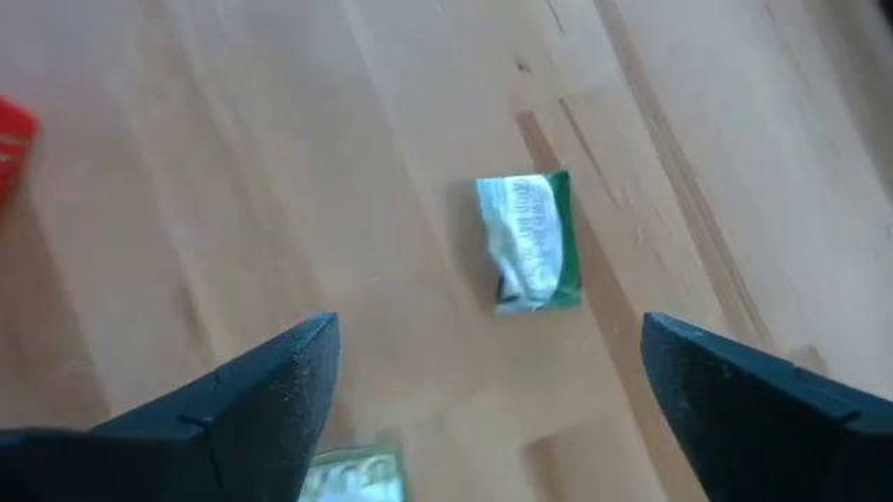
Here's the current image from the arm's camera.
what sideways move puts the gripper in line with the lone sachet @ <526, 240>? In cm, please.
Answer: 1.6cm to the right.
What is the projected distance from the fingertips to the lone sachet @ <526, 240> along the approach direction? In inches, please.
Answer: 2.3in.
